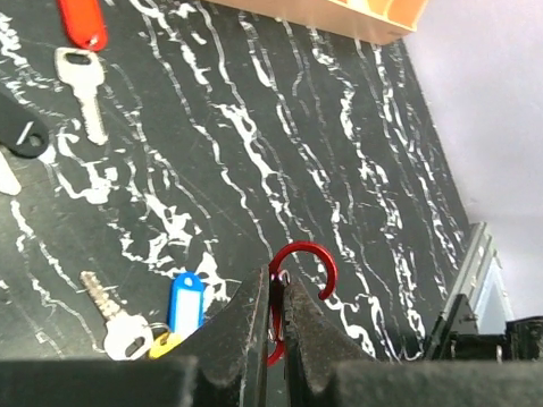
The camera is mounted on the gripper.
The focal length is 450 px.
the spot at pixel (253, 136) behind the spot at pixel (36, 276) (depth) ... 13.7cm
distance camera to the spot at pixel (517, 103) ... 62.1cm
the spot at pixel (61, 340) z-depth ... 20.6cm
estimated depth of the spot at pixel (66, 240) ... 21.8cm
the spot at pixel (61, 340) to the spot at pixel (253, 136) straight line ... 19.7cm
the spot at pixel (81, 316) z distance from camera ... 21.5cm
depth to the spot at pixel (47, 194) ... 21.6cm
